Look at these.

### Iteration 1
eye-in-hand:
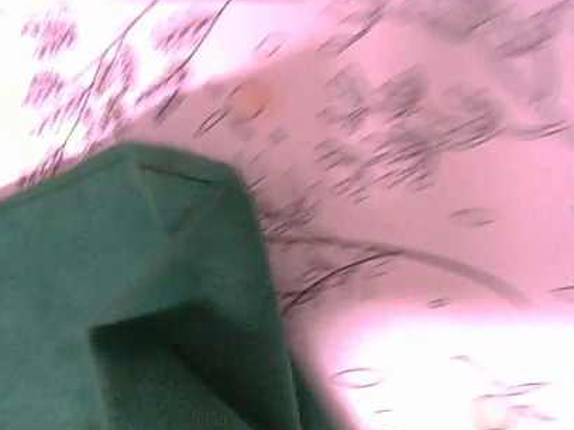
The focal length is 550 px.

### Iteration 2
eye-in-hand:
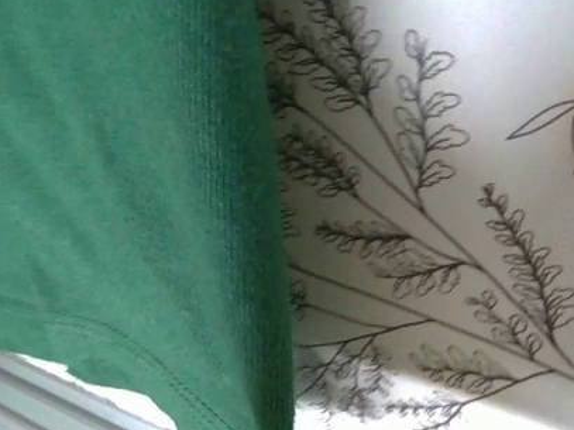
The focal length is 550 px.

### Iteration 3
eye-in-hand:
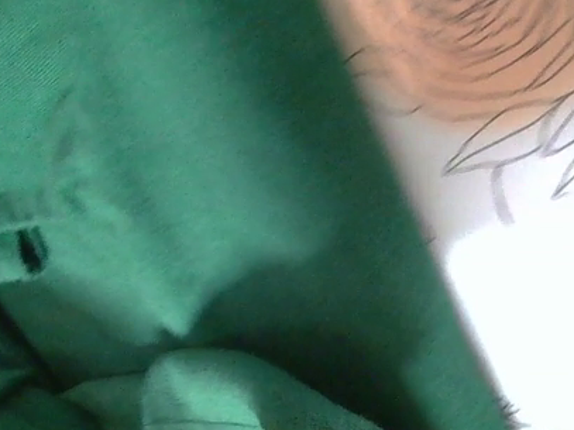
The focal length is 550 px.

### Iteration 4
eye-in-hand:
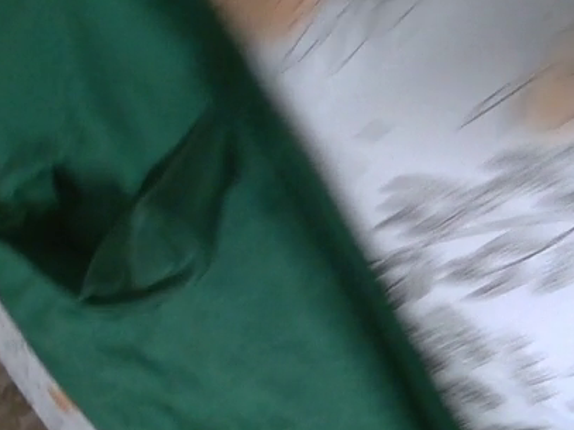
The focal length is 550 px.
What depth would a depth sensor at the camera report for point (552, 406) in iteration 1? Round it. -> 11 centimetres
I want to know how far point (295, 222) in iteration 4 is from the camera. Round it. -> 16 centimetres
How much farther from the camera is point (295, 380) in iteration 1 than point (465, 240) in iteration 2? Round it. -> 4 centimetres
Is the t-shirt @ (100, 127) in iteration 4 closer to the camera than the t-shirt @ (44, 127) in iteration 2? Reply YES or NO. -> NO
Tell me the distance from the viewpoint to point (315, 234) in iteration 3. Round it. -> 11 centimetres
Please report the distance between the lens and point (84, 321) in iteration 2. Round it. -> 17 centimetres
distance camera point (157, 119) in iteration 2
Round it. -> 10 centimetres
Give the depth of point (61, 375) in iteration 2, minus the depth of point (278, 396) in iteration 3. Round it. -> 9 centimetres
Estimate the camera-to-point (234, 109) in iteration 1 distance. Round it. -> 14 centimetres
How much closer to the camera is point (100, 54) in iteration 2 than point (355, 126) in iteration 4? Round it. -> 3 centimetres
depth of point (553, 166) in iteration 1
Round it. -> 11 centimetres
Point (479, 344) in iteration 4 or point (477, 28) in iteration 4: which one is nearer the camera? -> point (477, 28) in iteration 4
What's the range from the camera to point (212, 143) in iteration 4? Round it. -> 16 centimetres
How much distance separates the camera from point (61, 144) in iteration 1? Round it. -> 15 centimetres
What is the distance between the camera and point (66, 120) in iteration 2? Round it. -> 12 centimetres
